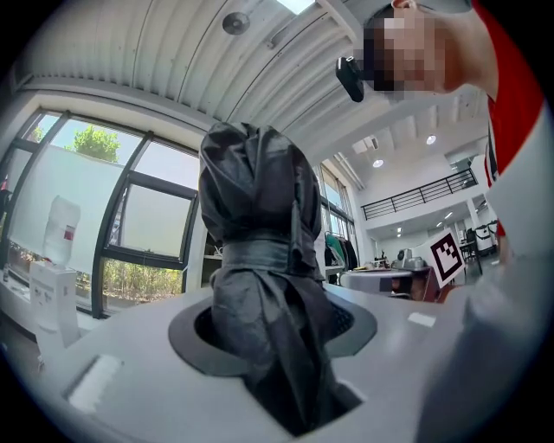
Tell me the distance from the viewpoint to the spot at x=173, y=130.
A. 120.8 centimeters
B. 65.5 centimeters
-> A
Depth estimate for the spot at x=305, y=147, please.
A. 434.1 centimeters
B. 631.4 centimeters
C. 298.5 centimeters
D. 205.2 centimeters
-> D
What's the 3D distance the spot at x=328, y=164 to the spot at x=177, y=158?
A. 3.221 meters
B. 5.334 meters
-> B
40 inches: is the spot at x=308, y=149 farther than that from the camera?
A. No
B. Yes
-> B
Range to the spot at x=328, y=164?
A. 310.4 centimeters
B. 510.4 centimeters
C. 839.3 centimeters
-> B
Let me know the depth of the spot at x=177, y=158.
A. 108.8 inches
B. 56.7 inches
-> B
